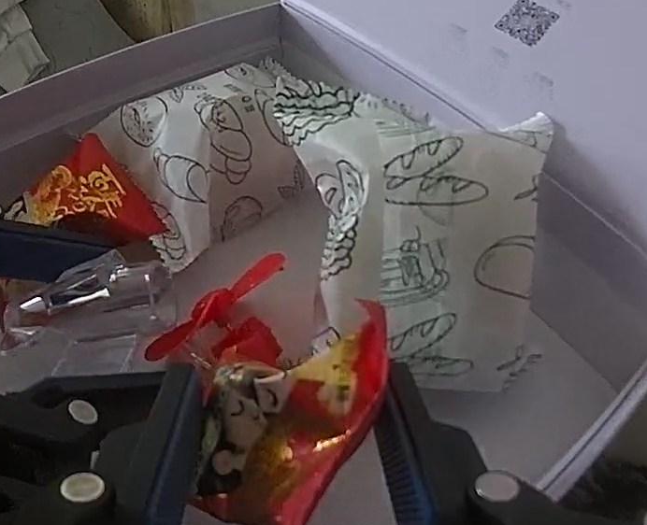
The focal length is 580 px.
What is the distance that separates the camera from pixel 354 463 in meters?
0.168

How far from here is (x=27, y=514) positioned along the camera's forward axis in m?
0.066

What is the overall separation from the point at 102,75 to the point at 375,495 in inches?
7.48

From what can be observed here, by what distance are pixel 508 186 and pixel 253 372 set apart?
8.8cm

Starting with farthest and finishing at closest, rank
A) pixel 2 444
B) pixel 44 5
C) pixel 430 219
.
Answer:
1. pixel 44 5
2. pixel 430 219
3. pixel 2 444

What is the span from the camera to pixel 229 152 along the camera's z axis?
0.645ft

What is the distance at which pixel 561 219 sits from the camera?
176 millimetres

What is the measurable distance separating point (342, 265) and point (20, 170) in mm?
151

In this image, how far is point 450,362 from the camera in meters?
0.158

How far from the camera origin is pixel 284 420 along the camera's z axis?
10.4 cm

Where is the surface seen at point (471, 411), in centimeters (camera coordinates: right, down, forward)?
(4.8, 4.9, 17.9)

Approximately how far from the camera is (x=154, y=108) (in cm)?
20.4

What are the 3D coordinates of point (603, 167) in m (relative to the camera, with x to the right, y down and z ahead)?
(0.089, -0.029, 0.166)

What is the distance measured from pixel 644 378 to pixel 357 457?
0.286 feet

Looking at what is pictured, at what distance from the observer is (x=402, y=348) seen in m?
0.155

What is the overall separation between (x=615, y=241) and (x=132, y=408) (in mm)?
146

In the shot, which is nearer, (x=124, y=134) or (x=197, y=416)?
(x=197, y=416)

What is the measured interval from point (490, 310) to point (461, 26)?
11.3 cm

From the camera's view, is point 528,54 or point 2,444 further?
point 528,54

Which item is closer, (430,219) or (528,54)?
(430,219)

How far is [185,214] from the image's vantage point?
189 millimetres

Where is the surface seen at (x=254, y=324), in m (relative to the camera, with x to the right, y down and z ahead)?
(-0.021, 0.019, 0.176)

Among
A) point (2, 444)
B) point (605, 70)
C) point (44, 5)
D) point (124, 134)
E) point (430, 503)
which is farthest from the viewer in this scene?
point (44, 5)
